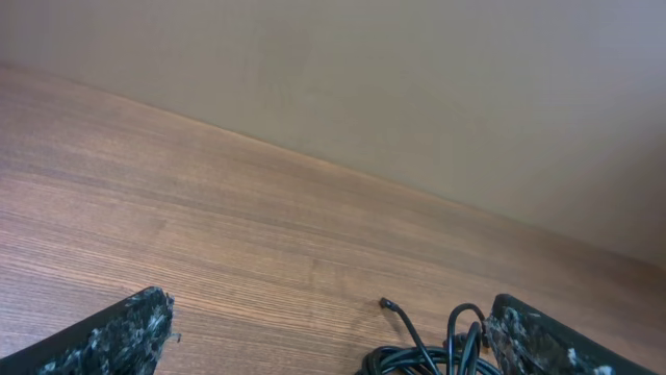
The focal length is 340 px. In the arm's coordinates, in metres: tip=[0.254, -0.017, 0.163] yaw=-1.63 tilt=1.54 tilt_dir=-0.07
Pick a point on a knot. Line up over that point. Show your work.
Knot: pixel (437, 349)
Where the gripper would land: below the picture
Gap right in the picture ≈ 0.152 m
Gap up in the picture ≈ 0.127 m
Picture right, in the arm's axes = (cos(yaw), sin(yaw)) = (cos(-1.63), sin(-1.63)) = (-0.059, -0.998)
Picture up, in the arm's axes = (-sin(yaw), cos(yaw)) = (0.998, -0.059)
Move = gap right × picture right + gap up × picture up = 0.152 × (-0.059, -0.998) + 0.127 × (0.998, -0.059) = (0.118, -0.159) m
Target = tip + move = (0.254, -0.017) + (0.118, -0.159) = (0.372, -0.176) m
Distance to move = √(0.118² + (-0.159)²) = 0.198 m
Lined up before moving (within 0.02 m)? 0.198 ≥ 0.02, so no
